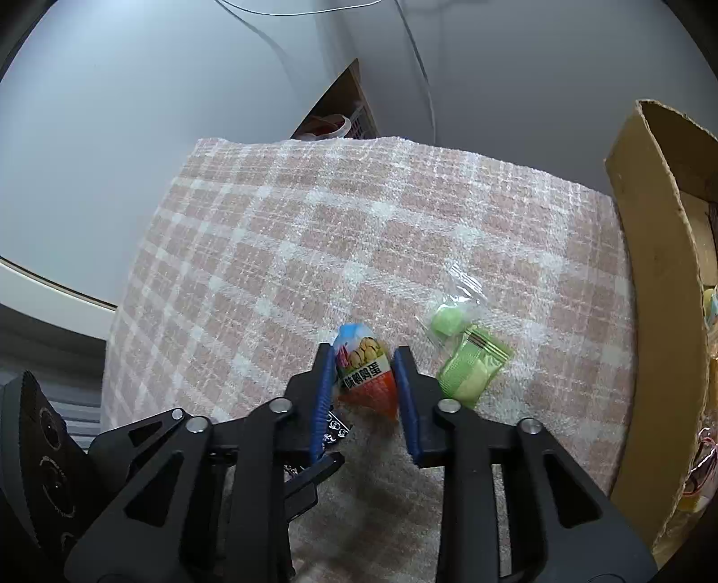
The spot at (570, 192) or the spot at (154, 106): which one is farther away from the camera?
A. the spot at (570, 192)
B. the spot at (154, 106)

B

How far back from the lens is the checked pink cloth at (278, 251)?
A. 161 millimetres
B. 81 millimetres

A

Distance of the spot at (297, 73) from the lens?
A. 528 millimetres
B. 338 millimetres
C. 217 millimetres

B

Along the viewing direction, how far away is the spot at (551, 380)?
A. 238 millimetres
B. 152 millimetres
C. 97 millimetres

C

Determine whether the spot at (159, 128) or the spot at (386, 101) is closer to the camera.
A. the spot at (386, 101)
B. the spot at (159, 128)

B

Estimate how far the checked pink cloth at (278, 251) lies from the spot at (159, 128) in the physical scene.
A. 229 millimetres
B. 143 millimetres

A

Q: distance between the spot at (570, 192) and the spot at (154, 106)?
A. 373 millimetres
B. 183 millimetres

A

